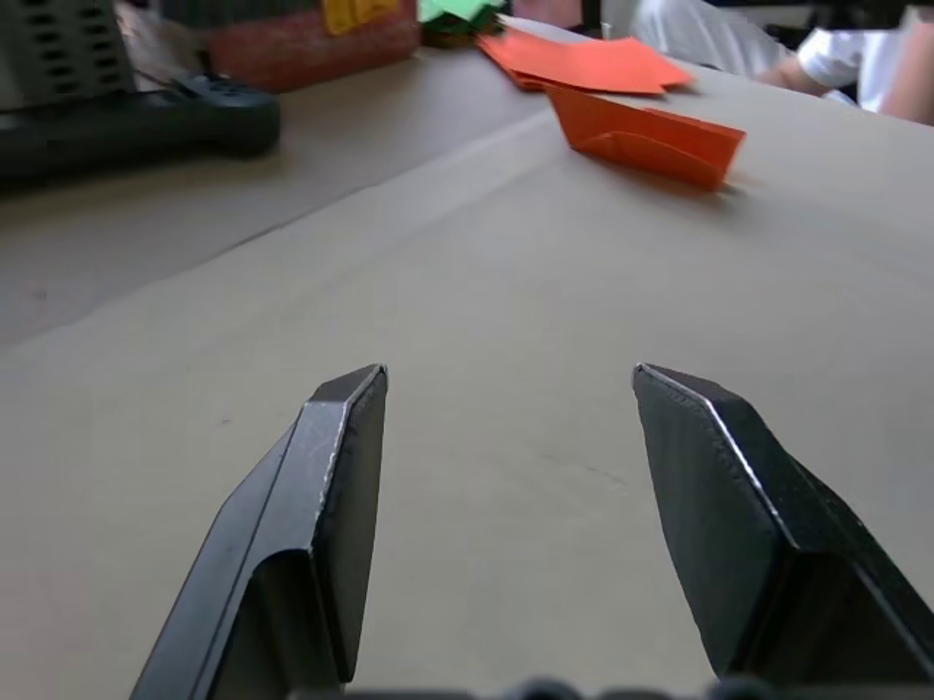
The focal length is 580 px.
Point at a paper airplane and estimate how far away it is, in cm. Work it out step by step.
Position in the image: (642, 134)
Opposite edges: (558, 118), (731, 163)
Span in pixels = √((731 - 558)² + (163 - 118)²) = 179 px
Real span ≈ 12.0 cm
Distance from the camera = focal length · real span / span in pixels = 580 · 12.0 / 179 = 38.9 cm
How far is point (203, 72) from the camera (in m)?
0.406
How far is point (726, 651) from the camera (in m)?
0.069
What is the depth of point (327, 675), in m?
0.068
